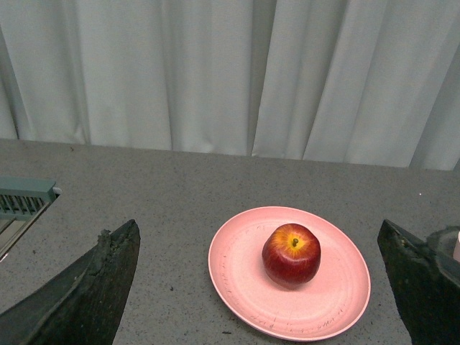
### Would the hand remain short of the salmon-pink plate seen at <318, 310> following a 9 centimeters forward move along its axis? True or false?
true

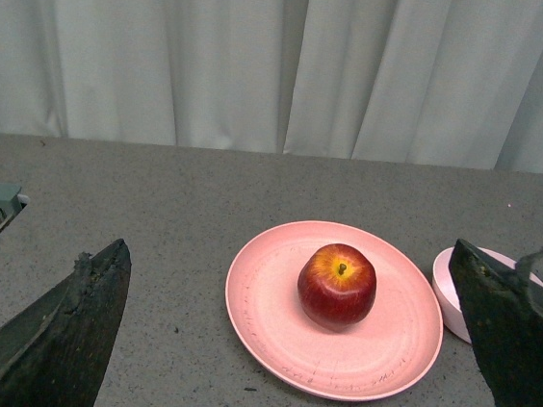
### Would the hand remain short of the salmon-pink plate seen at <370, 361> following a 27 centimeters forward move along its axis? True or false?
false

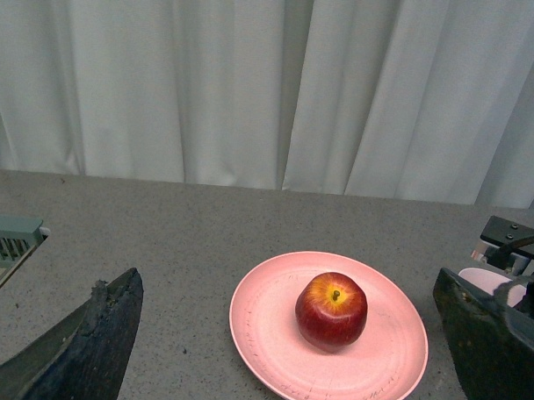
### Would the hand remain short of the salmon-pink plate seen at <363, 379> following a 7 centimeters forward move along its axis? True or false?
true

